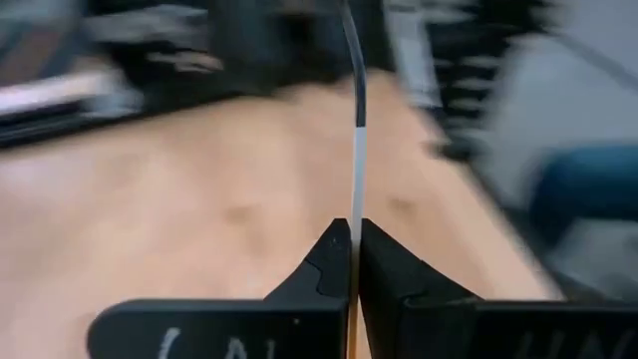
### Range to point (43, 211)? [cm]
~38.3 cm

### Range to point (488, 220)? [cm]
~31.9 cm

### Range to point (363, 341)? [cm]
~26.0 cm

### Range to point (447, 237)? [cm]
~31.1 cm

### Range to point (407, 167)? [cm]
~37.3 cm

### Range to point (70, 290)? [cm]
~31.4 cm

